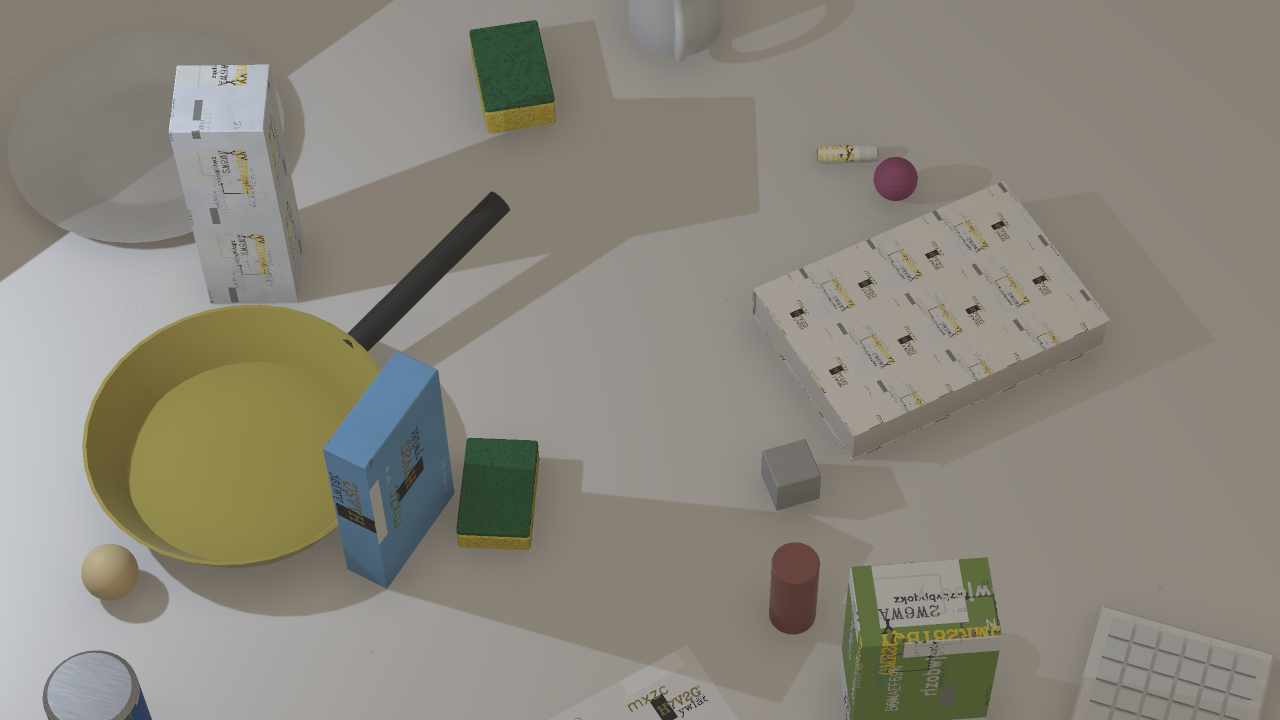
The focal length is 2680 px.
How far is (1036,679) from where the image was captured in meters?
1.978

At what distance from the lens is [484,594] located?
2.026 m

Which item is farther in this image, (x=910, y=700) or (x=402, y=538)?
(x=402, y=538)

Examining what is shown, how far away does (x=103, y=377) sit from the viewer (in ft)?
7.037

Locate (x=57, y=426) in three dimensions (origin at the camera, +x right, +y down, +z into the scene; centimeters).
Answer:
(-46.1, 5.3, 211.9)

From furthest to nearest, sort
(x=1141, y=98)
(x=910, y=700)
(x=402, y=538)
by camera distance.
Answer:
(x=1141, y=98), (x=402, y=538), (x=910, y=700)

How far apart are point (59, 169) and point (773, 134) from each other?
60.5cm

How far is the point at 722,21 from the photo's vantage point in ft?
7.688

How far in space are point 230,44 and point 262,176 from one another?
0.334 m

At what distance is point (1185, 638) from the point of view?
1980 mm

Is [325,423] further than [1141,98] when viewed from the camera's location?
No

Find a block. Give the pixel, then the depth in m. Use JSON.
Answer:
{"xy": [790, 474], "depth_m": 2.042}

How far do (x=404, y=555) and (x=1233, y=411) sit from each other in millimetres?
661

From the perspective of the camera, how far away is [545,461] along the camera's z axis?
209.3 centimetres

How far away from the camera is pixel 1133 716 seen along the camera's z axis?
6.367 feet

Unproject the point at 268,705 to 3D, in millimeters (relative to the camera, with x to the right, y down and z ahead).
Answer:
(-274, 255, 1974)

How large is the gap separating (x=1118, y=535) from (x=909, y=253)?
28.9 cm

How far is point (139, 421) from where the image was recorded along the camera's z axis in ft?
6.933
